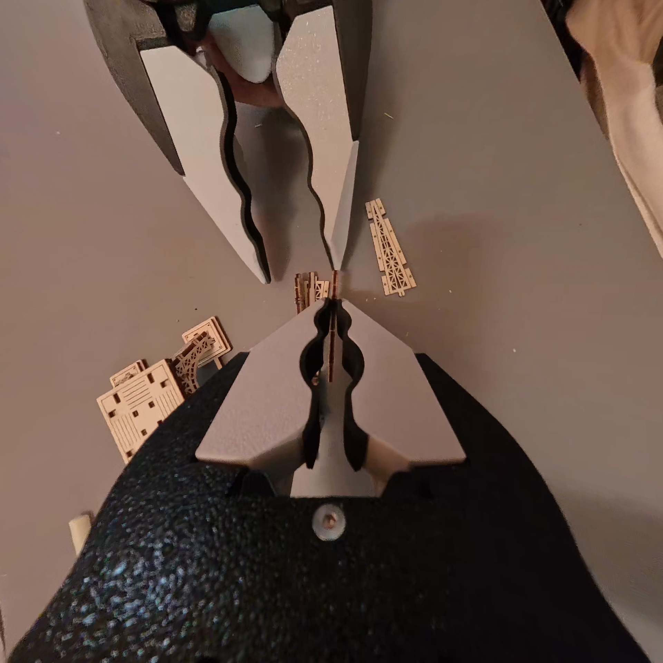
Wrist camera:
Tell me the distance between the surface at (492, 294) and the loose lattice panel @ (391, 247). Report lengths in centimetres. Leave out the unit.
6.6
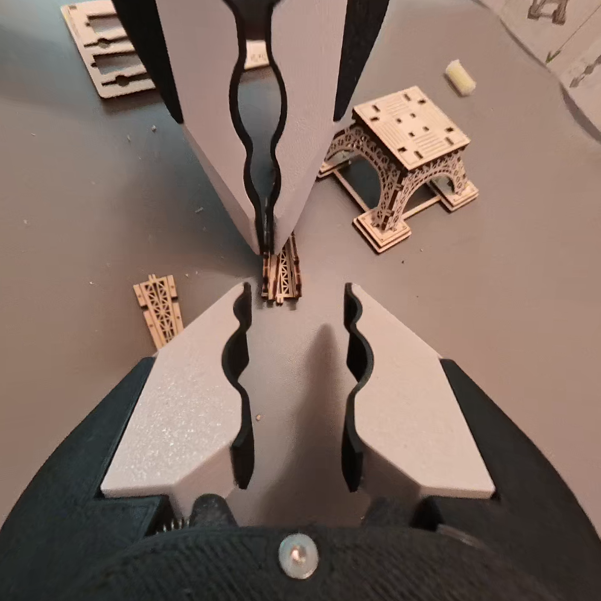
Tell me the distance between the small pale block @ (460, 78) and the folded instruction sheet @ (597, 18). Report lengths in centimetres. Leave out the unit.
10.7
